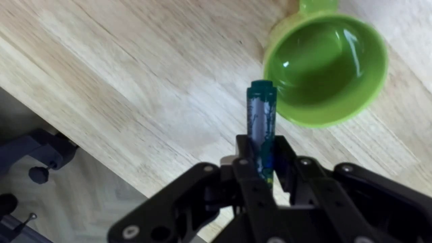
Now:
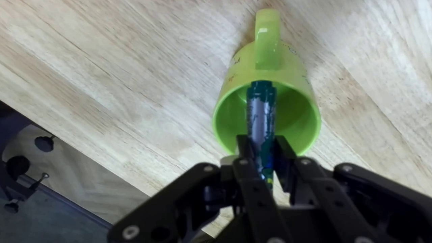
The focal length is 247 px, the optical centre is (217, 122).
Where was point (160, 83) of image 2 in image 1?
[190, 67]
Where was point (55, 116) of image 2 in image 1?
[70, 112]
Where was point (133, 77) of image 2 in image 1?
[161, 61]
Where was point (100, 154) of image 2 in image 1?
[113, 157]
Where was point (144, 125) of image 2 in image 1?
[166, 117]
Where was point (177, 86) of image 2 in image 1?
[207, 70]
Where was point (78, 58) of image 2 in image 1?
[105, 42]
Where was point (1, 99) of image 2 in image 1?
[14, 95]
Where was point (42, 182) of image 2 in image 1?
[27, 224]
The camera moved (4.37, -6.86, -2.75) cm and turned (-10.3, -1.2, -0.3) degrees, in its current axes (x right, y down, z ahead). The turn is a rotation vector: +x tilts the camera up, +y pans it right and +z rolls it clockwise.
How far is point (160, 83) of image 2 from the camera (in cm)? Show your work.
Same point in image 1: (190, 67)
Lens distortion: small
With the camera's turn undone = (190, 67) rotated by (10.3, 1.2, 0.3) degrees = (194, 18)
Shift in y = 18 - 83 = -65 px
Pixels from centre = 18 - 122 = -104 px
Depth = (focal length * move down - pixels from centre * move ahead) / shift = (247 * (-6.86) - (-104) * (-2.75)) / (-65) = (-1694.42 - 286) / (-65) = -1980.42 / (-65) = 30.5 cm
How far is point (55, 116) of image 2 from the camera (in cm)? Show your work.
Same point in image 1: (70, 112)
Lens distortion: small
With the camera's turn undone = (70, 112) rotated by (10.3, 1.2, 0.3) degrees = (74, 66)
Shift in y = 66 - 116 = -50 px
Pixels from centre = 66 - 122 = -56 px
Depth = (focal length * move down - pixels from centre * move ahead) / shift = (247 * (-6.86) - (-56) * (-2.75)) / (-50) = (-1694.42 - 154) / (-50) = -1848.42 / (-50) = 37.0 cm
